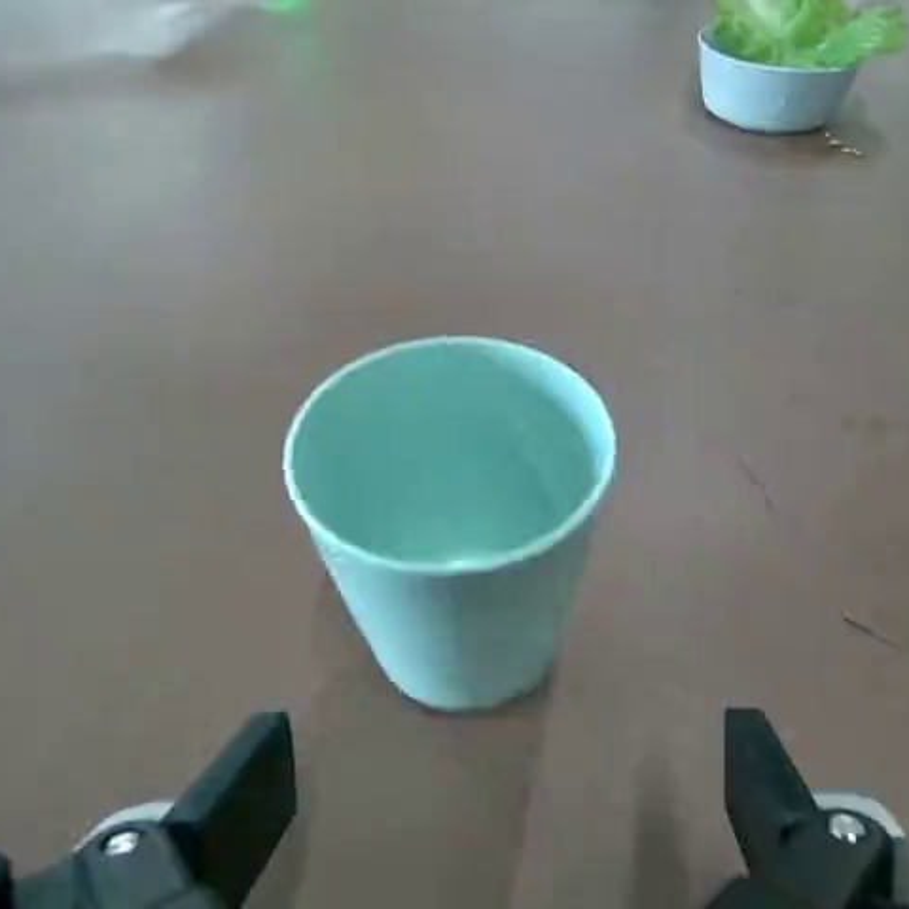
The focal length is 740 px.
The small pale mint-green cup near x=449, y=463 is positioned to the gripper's left.
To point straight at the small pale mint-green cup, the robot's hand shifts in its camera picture up.
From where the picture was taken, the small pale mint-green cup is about 8.7 inches away.
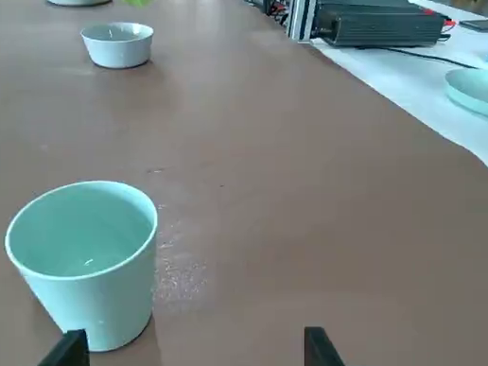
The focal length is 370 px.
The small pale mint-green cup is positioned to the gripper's left.
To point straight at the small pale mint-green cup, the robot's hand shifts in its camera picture up.
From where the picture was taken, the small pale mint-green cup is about 9.5 inches away.
